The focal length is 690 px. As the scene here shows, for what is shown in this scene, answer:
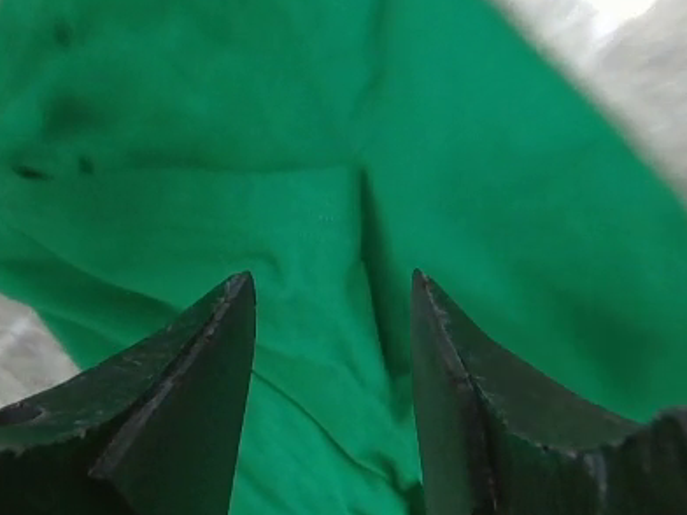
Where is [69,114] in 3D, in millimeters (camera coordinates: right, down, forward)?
(-104, -54, 259)

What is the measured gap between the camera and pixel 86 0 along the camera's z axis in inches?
9.41

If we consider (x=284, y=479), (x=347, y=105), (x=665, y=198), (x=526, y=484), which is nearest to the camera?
(x=526, y=484)

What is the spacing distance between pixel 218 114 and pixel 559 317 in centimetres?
12.7

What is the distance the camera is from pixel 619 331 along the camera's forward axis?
18.6 centimetres

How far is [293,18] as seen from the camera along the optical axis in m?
0.21

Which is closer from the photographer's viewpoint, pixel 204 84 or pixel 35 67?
pixel 204 84

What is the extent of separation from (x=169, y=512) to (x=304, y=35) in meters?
0.15

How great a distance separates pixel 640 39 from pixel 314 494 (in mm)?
185

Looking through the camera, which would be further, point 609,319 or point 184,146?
point 184,146

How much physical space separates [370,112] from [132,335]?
5.22 inches

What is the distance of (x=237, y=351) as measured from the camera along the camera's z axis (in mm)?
131

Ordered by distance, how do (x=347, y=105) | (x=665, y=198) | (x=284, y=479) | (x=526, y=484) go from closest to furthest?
(x=526, y=484) → (x=665, y=198) → (x=347, y=105) → (x=284, y=479)

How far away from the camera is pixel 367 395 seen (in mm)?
232

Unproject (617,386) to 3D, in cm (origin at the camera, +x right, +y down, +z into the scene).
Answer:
(7.5, 3.5, 19.0)

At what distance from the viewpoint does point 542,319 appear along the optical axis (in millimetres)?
196

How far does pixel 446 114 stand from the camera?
0.635ft

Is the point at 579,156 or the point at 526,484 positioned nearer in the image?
the point at 526,484

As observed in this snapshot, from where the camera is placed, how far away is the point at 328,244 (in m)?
0.22

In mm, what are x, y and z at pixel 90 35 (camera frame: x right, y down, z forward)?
(-92, -80, 244)

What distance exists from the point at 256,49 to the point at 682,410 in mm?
201

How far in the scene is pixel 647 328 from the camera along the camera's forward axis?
182 mm

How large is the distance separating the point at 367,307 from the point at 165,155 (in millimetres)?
91
